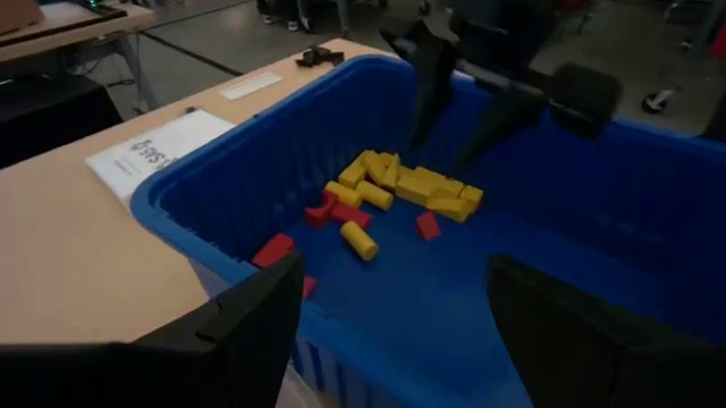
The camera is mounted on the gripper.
fingertips to the yellow block located at (354, 234) along approach axis: 410 mm
TCP lateral offset to the yellow block located at (354, 234): Left: 28 mm
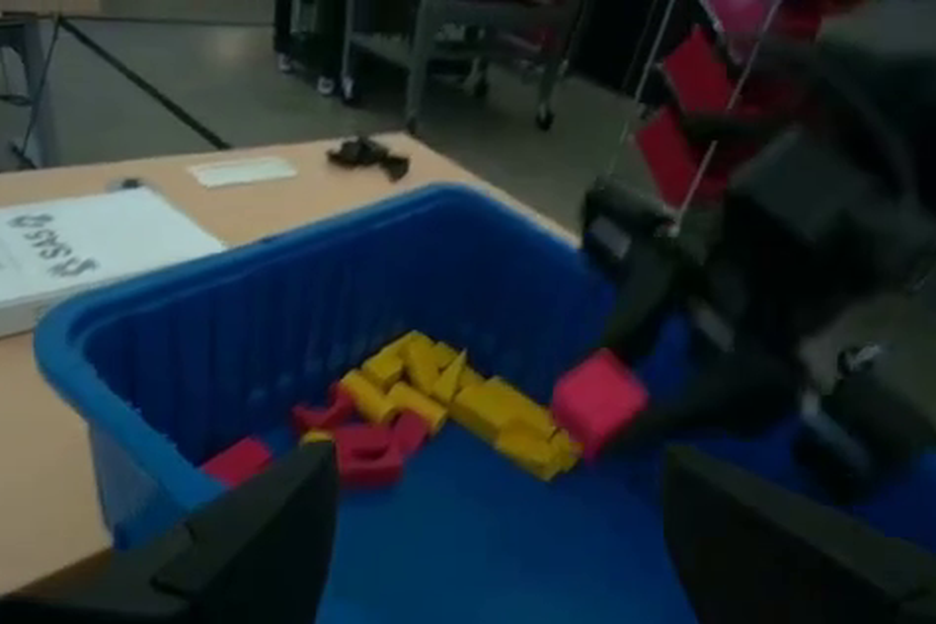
fingertips to the red block located at (597, 393) along approach axis: 162 mm
TCP lateral offset to the red block located at (597, 393): Right: 55 mm
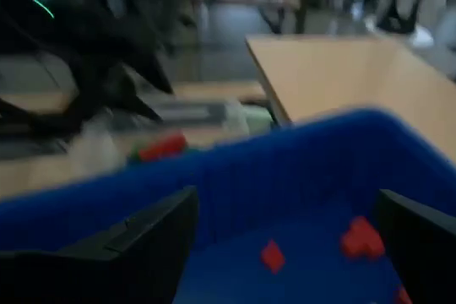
fingertips to the flat-faced red plastic block located at (273, 258) along approach axis: 255 mm
